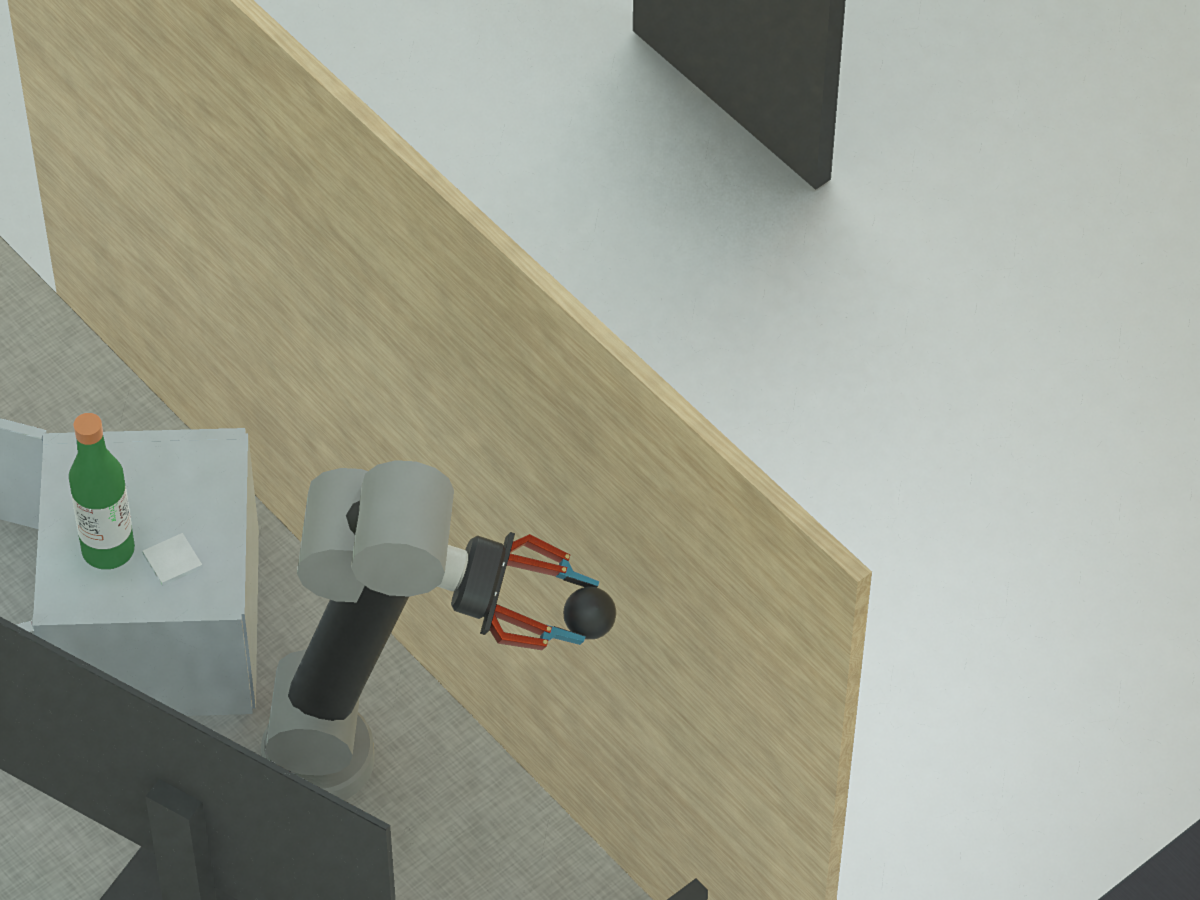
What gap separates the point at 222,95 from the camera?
4634mm

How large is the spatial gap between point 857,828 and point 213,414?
1.020m

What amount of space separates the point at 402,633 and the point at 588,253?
2.600ft

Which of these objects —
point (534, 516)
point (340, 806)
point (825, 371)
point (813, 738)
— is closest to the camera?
point (340, 806)

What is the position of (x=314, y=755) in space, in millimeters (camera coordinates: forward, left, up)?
(4360, 316, -338)

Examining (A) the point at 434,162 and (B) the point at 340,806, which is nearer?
(B) the point at 340,806

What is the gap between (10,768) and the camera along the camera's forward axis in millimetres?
4323

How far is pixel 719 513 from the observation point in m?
4.164

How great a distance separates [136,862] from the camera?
4.376 m

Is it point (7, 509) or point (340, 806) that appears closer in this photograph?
point (340, 806)

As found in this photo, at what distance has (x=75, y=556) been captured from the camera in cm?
439.9

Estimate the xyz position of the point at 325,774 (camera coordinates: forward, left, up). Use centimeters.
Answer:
(439.1, 30.6, -36.2)

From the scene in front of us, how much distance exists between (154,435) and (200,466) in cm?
7.0

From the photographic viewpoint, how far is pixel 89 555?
14.355 ft

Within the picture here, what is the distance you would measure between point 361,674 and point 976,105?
1951 millimetres

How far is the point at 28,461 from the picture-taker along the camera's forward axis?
454.2cm

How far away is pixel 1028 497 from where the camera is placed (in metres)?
5.436

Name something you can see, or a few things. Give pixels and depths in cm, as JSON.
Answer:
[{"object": "ball", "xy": [589, 612], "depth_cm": 416.2}]
